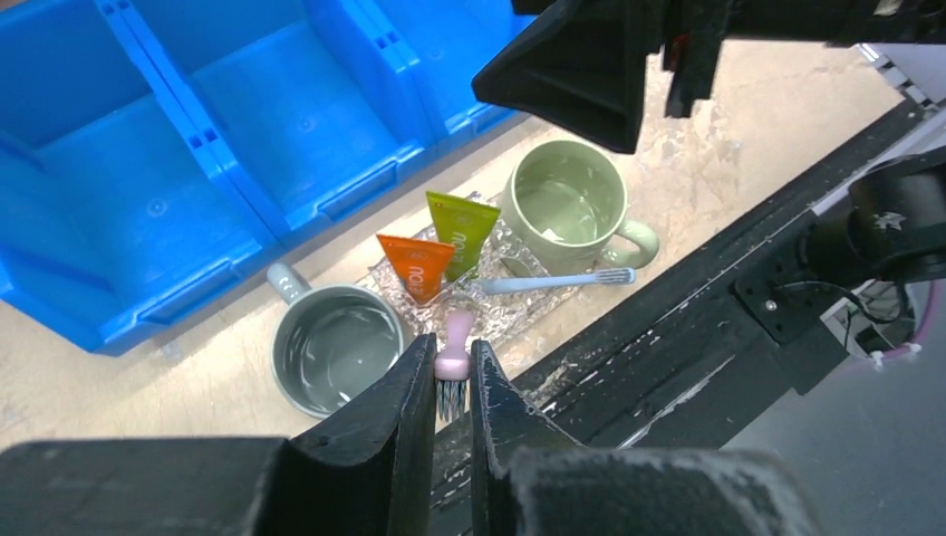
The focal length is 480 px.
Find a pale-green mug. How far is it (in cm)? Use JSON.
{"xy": [566, 189], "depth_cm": 44.8}
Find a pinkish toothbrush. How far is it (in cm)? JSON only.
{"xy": [451, 363], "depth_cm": 12.3}
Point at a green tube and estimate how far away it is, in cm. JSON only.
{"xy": [464, 218], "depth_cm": 30.2}
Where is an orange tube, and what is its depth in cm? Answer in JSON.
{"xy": [418, 257], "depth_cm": 29.9}
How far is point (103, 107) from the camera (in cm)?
43.9
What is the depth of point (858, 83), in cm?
53.0
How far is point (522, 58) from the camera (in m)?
0.192
